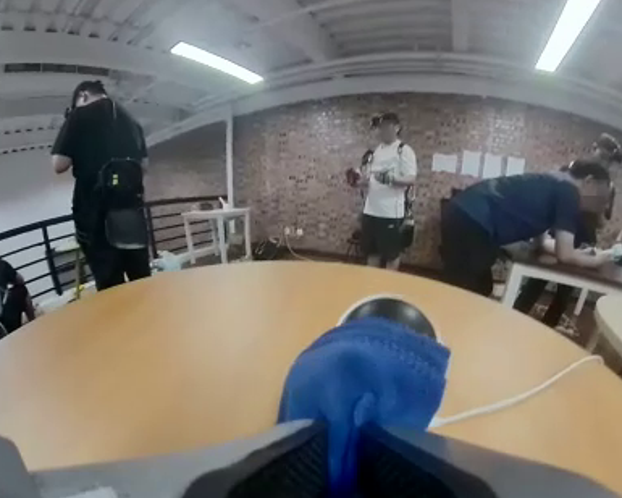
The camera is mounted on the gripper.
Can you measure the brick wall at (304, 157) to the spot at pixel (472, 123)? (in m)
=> Approx. 2.26 m.
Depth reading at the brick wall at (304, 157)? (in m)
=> Approx. 3.61 m.
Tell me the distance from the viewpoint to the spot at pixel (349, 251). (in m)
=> Approx. 3.44 m.
